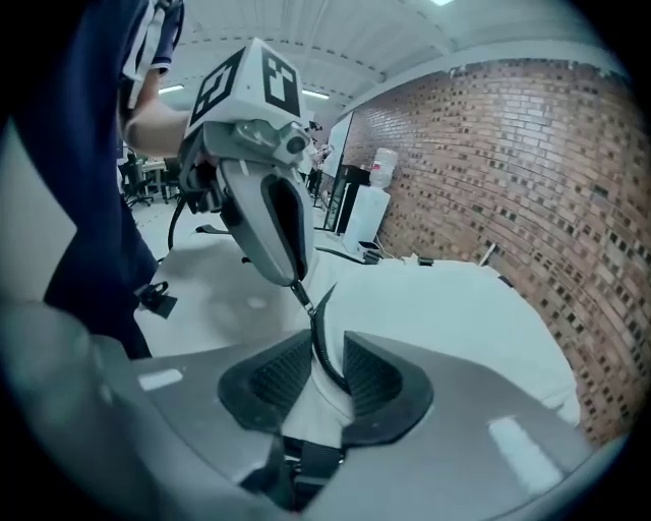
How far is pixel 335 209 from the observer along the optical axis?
6.730ft

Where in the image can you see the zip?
[319,351]

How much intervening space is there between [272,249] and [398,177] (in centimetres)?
195.4

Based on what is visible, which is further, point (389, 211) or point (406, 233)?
point (389, 211)

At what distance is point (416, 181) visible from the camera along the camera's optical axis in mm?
1351

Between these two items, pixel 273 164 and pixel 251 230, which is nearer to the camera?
pixel 251 230

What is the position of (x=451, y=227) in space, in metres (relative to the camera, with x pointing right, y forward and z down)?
(0.982, 1.034, -0.238)

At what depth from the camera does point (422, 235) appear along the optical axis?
4.295ft

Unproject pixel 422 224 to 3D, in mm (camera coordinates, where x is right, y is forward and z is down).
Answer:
(887, 1308, -309)

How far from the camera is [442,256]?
1105 millimetres

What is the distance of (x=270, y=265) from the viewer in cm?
10.6

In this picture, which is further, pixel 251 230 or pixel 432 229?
pixel 432 229

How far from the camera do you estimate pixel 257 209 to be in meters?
0.10

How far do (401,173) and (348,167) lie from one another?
2.374 feet

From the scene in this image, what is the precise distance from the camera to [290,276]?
0.12 metres

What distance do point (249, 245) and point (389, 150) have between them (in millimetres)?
1820

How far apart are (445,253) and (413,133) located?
1.36m

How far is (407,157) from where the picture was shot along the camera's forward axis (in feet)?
4.72
